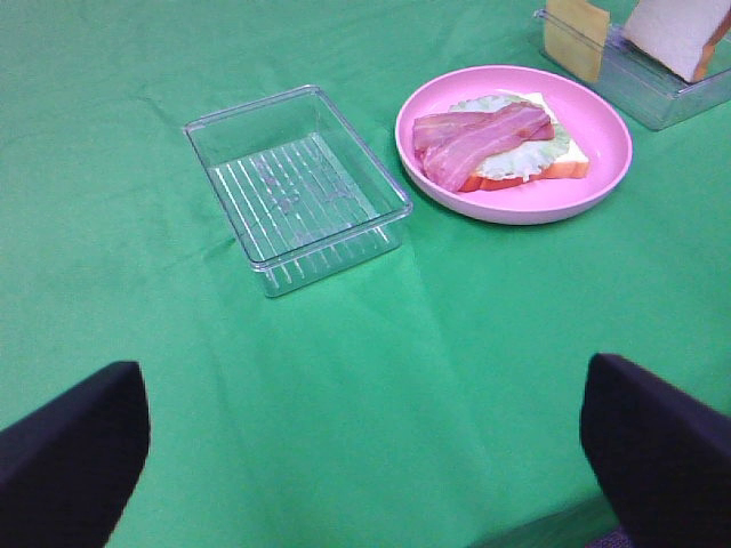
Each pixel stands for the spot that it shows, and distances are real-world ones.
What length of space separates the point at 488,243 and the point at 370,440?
0.193 metres

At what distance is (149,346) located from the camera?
16.33 inches

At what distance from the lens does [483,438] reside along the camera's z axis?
364 millimetres

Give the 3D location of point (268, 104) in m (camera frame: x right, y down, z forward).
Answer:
(-0.089, -0.136, 0.532)

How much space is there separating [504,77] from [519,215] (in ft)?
0.635

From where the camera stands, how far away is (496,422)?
14.59 inches

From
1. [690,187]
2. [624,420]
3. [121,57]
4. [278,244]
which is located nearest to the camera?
[624,420]

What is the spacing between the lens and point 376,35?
69.3 centimetres

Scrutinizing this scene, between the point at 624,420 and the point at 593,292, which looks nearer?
the point at 624,420

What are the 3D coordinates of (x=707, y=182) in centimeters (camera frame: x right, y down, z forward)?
(30.9, -6.0, 51.2)

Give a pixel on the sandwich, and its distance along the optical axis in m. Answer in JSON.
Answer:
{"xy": [490, 143], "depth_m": 0.506}

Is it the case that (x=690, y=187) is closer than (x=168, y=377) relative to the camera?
No

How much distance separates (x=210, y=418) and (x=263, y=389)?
0.038 metres

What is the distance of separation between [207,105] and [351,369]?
356mm

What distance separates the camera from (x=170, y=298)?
1.450 feet

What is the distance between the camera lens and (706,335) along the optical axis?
1.345ft

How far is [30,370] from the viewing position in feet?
1.328

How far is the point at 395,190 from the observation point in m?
0.447
